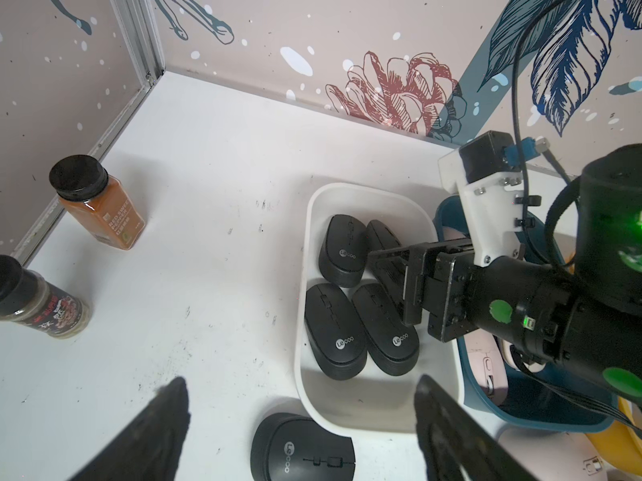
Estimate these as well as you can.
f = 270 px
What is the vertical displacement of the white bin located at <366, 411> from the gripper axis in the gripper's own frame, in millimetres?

Down: 197 millimetres.

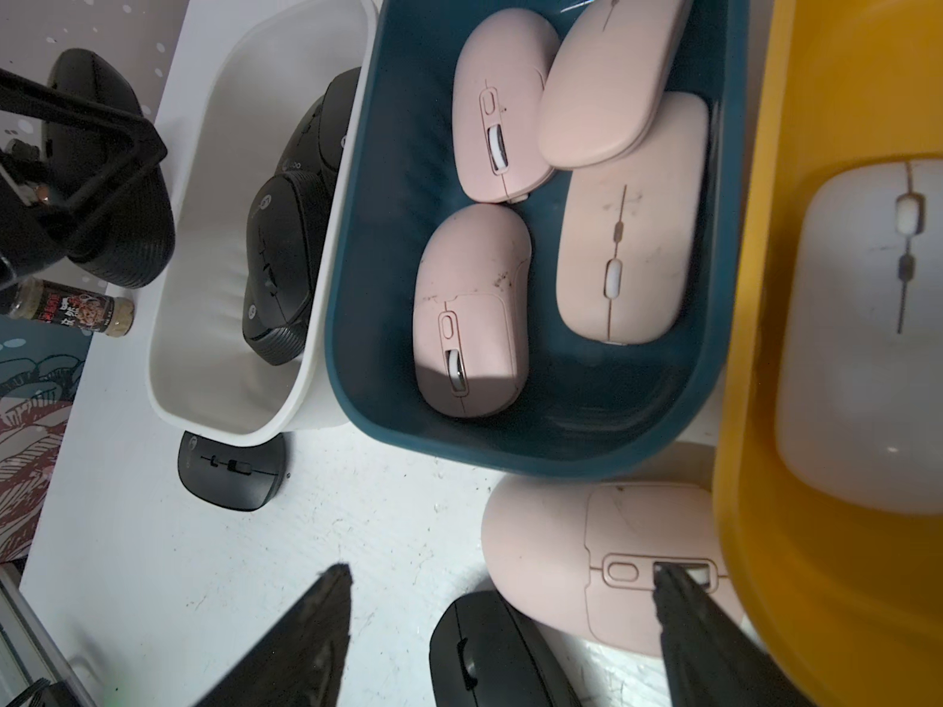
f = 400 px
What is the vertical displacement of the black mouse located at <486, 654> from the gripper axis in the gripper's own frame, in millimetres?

Down: 96 millimetres.

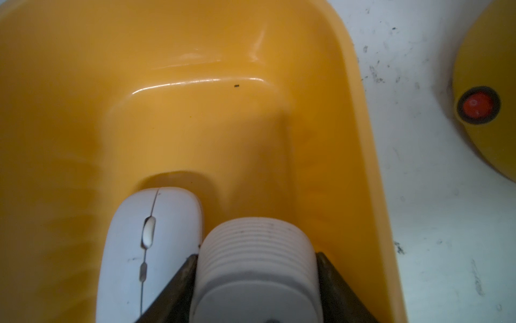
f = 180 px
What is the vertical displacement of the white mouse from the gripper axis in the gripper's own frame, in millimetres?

Up: 4 millimetres.

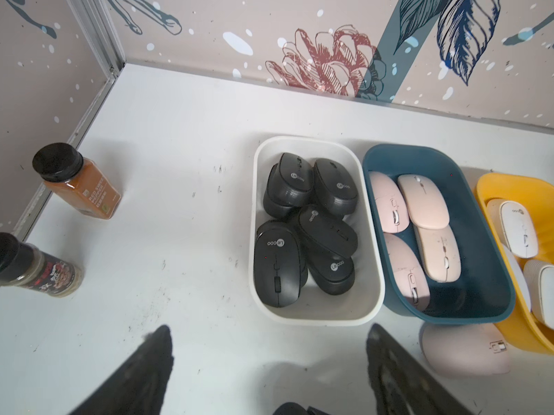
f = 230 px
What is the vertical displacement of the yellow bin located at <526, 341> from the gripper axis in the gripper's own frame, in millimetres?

Down: 187 millimetres.

